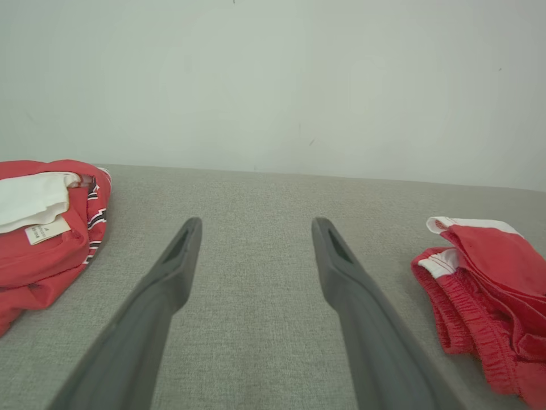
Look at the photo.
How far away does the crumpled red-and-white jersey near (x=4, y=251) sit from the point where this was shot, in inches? Approx. 8.0 inches.
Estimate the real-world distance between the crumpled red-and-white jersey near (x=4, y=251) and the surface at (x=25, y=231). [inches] Approx. 0.9 inches.
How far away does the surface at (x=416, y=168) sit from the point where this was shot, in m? Approx. 0.686 metres.
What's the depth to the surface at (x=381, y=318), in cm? Approx. 6.6 centimetres.
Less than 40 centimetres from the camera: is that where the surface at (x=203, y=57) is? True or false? False.
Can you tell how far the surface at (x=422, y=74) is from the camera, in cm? Approx. 56.8 centimetres.
